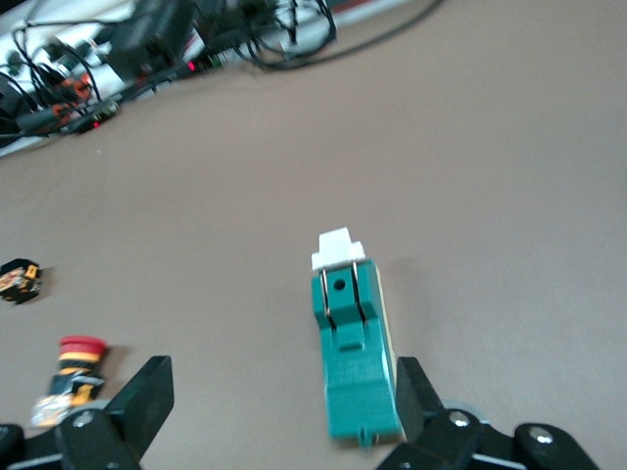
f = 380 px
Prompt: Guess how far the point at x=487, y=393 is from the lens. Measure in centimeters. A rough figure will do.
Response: 23 centimeters

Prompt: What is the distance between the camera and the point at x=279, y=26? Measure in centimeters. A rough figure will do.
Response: 55 centimeters

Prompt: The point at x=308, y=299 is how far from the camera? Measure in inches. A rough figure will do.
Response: 12 inches

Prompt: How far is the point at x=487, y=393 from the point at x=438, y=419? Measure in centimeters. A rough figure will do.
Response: 15 centimeters

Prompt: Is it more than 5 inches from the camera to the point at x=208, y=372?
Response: Yep

